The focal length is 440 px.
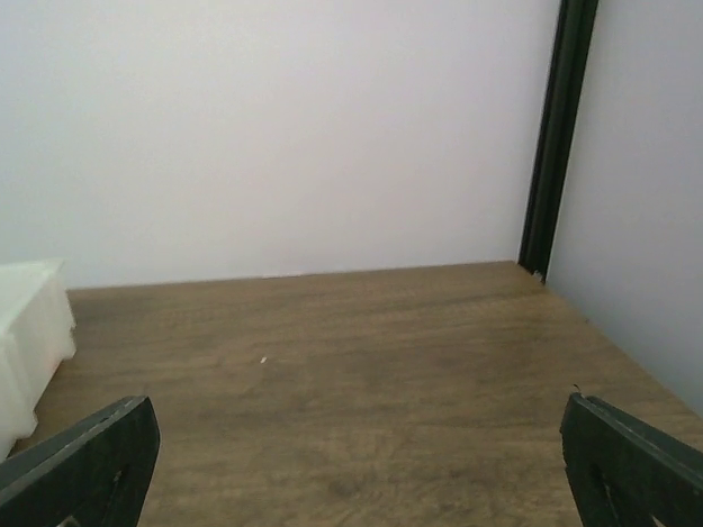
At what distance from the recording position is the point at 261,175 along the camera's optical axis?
0.505m

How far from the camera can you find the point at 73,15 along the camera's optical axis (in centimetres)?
41.6

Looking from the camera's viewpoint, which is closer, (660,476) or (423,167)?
(660,476)

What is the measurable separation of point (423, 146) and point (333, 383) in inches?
12.21

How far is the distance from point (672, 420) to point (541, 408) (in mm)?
85

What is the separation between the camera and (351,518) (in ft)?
0.766

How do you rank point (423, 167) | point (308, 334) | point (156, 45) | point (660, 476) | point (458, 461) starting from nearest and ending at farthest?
point (660, 476)
point (458, 461)
point (308, 334)
point (156, 45)
point (423, 167)

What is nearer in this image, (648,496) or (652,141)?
(648,496)

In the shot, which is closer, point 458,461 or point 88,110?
point 458,461

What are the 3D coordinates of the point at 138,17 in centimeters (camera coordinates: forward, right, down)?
(42.4, -20.8, -24.1)

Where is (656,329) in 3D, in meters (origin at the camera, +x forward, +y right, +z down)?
(0.395, 0.277, 0.060)

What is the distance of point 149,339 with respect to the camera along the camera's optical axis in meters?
0.396

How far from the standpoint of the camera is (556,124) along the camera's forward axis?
1.660 ft

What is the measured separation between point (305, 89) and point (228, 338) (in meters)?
0.275

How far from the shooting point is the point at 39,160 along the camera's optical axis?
1.522ft

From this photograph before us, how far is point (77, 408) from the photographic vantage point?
1.025 feet

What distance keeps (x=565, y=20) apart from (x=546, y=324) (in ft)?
1.071

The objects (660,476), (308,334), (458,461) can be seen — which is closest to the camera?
(660,476)

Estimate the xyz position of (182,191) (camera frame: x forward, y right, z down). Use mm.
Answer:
(499, -193, -82)

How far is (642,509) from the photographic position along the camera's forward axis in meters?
0.072

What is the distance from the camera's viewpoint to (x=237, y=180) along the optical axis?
0.503 m

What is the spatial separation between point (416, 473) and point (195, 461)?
13.6cm

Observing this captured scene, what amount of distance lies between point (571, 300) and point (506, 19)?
0.329 metres
